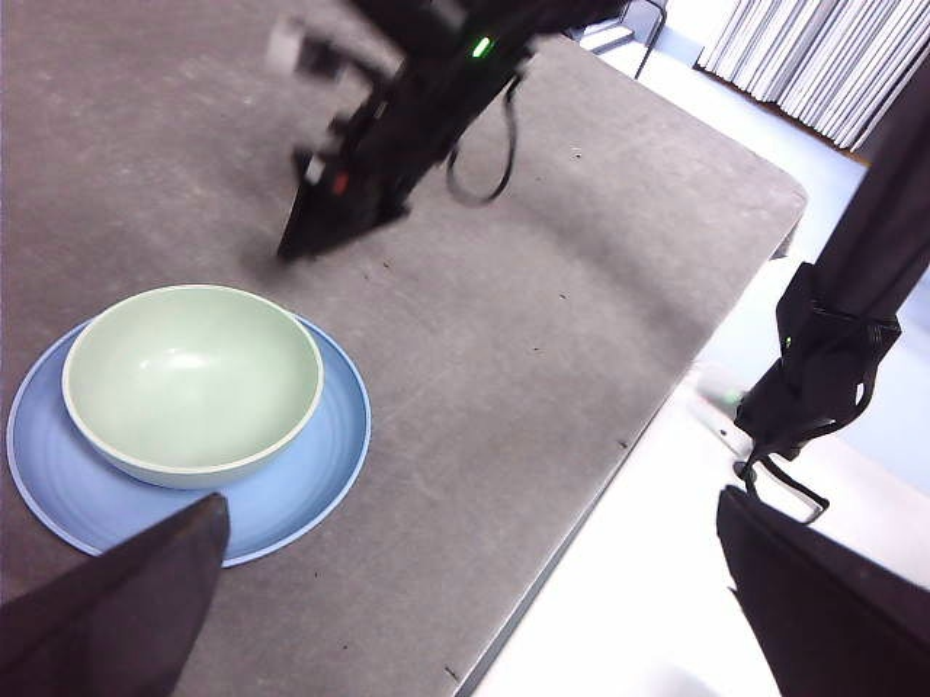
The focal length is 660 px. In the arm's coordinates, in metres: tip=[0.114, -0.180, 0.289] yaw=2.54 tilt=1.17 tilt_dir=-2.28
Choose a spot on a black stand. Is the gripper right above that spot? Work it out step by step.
Black stand: at (829, 365)
Going straight down, the gripper lands: below the picture
Error right in the picture ≈ 0.305 m
Error up in the picture ≈ 0.269 m
Picture right, in the arm's axes = (cos(yaw), sin(yaw)) = (cos(2.54), sin(2.54)) = (-0.824, 0.566)
Picture up, in the arm's axes = (-sin(yaw), cos(yaw)) = (-0.566, -0.824)
Move = error right × picture right + error up × picture up = 0.305 × (-0.824, 0.566) + 0.269 × (-0.566, -0.824) = (-0.404, -0.049) m
New position = tip + move = (0.114, -0.180) + (-0.404, -0.049) = (-0.290, -0.229) m
Distance to move = √((-0.404)² + (-0.049)²) = 0.407 m
Lined up (within 0.02 m)? 0.407 ≥ 0.02, so no
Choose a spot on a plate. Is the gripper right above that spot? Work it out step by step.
Plate: at (327, 465)
Going straight down, the gripper lands: below the picture
Error right in the picture ≈ -0.035 m
Error up in the picture ≈ 0.182 m
Picture right, in the arm's axes = (cos(yaw), sin(yaw)) = (cos(2.54), sin(2.54)) = (-0.824, 0.566)
Picture up, in the arm's axes = (-sin(yaw), cos(yaw)) = (-0.566, -0.824)
Move = error right × picture right + error up × picture up = -0.035 × (-0.824, 0.566) + 0.182 × (-0.566, -0.824) = (-0.074, -0.170) m
New position = tip + move = (0.114, -0.180) + (-0.074, -0.170) = (0.040, -0.350) m
Distance to move = √((-0.074)² + (-0.170)²) = 0.185 m
Lined up (within 0.02 m)? 0.185 ≥ 0.02, so no
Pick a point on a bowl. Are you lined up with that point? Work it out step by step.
Bowl: at (191, 378)
Going straight down, the gripper lands: below the picture
Error right in the picture ≈ -0.134 m
Error up in the picture ≈ 0.238 m
Picture right, in the arm's axes = (cos(yaw), sin(yaw)) = (cos(2.54), sin(2.54)) = (-0.824, 0.566)
Picture up, in the arm's axes = (-sin(yaw), cos(yaw)) = (-0.566, -0.824)
Move = error right × picture right + error up × picture up = -0.134 × (-0.824, 0.566) + 0.238 × (-0.566, -0.824) = (-0.024, -0.272) m
New position = tip + move = (0.114, -0.180) + (-0.024, -0.272) = (0.090, -0.452) m
Distance to move = √((-0.024)² + (-0.272)²) = 0.273 m
Lined up (within 0.02 m)? 0.273 ≥ 0.02, so no
